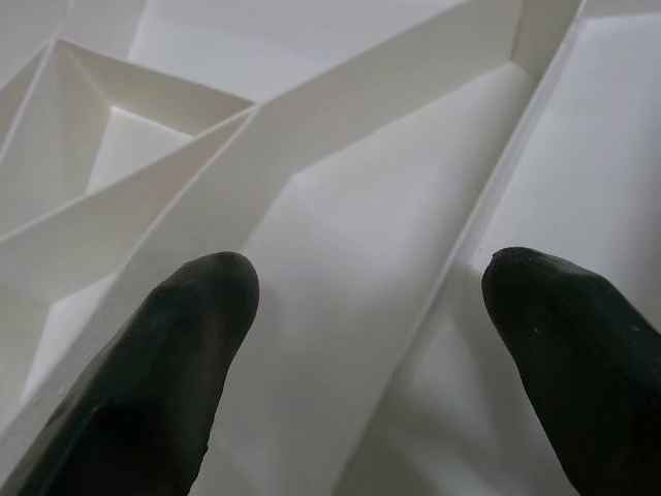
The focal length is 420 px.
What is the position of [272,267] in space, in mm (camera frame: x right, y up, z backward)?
(-20, -7, -134)

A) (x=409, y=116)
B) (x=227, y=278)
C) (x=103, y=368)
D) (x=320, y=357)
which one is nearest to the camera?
(x=103, y=368)

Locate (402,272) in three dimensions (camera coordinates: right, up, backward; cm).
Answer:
(2.0, -0.8, -12.4)

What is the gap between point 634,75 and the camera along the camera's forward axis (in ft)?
0.448

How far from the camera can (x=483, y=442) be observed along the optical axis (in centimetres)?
9.7

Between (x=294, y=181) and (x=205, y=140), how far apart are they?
37mm

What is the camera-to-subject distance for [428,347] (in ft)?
0.362

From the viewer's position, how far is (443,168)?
0.139 metres

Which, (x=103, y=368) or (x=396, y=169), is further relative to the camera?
(x=396, y=169)

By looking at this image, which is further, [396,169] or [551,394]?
[396,169]

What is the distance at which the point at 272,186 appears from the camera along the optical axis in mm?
150

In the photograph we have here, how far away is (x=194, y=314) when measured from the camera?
6.9 centimetres

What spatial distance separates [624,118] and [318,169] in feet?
0.332

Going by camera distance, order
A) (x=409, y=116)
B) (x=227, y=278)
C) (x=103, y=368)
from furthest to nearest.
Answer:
(x=409, y=116)
(x=227, y=278)
(x=103, y=368)

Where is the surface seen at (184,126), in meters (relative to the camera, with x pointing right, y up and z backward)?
(-0.057, 0.045, -0.160)

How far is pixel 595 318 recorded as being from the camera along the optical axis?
2.54 inches

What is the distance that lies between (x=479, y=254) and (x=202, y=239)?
3.28 inches

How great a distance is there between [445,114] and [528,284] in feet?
0.280

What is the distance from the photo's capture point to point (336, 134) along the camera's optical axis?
0.150 m

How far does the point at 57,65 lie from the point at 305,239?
0.117 metres

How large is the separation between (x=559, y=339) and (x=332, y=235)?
8.0cm

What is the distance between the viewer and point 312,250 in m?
0.134

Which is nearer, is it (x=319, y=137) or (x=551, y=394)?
(x=551, y=394)
